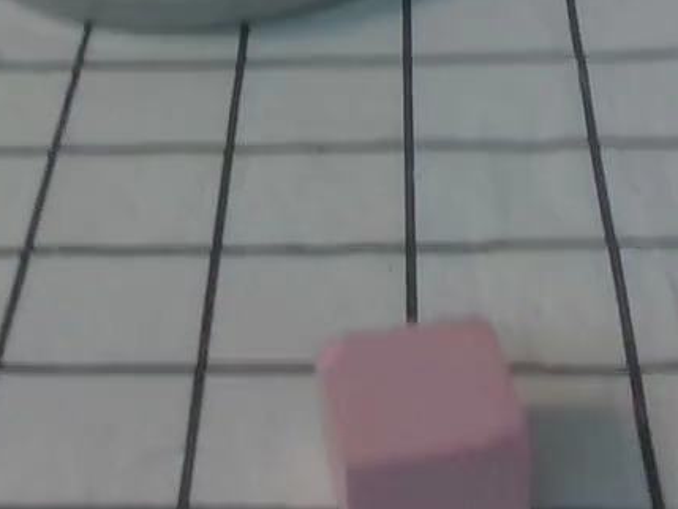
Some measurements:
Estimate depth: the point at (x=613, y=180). approx. 36.7 cm
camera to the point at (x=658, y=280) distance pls approx. 34.0 cm
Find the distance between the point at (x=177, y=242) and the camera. approx. 35.7 cm
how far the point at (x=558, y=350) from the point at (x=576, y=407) approx. 1.7 cm
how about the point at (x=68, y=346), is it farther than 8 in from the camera yes
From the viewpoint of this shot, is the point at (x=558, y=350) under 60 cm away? yes
